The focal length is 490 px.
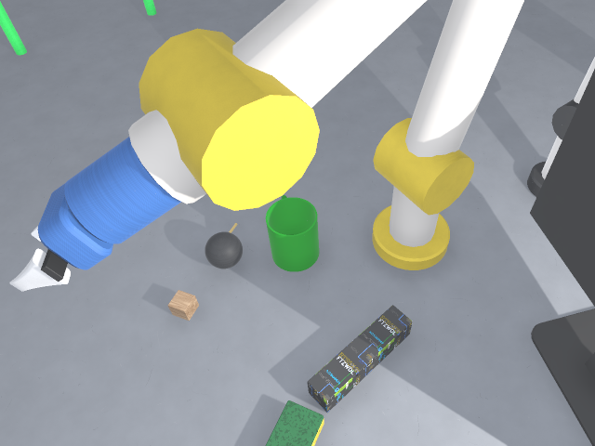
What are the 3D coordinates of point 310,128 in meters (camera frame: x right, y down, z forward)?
(0.012, -0.078, 0.408)

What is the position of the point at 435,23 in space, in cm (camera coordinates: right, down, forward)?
(40.9, -59.0, 143.3)

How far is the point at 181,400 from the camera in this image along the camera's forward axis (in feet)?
2.507

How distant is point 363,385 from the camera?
75.6cm

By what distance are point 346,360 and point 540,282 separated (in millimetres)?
390

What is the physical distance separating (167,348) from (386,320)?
1.173ft

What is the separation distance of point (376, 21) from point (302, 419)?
535mm

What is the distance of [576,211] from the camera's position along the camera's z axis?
723 mm

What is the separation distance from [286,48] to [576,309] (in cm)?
69.7

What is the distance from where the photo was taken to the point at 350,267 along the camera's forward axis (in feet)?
2.948

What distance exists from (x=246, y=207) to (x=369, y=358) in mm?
407

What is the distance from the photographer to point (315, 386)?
715mm

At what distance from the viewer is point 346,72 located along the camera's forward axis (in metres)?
0.437

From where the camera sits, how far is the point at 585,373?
0.728m

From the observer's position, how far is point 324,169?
1.066 metres

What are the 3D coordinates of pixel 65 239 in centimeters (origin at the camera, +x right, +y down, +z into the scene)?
(-18.9, 1.3, 42.1)

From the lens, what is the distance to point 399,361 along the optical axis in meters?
0.775

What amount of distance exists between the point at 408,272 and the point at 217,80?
0.602 meters
